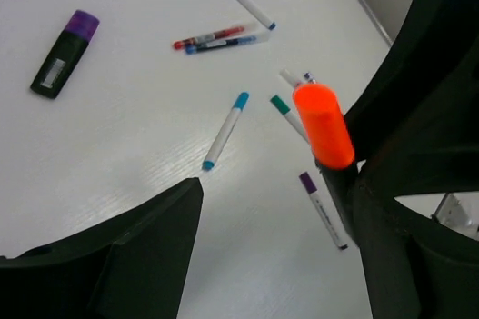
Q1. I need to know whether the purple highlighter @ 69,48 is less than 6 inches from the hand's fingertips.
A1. No.

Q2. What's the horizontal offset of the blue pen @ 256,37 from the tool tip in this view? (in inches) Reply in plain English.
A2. Laterally, the blue pen @ 256,37 lies away from the gripper tips by 1.6 inches to the left.

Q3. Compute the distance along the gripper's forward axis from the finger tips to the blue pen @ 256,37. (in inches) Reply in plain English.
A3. Along the tool axis, the blue pen @ 256,37 sits beyond the tool tip by 15.1 inches.

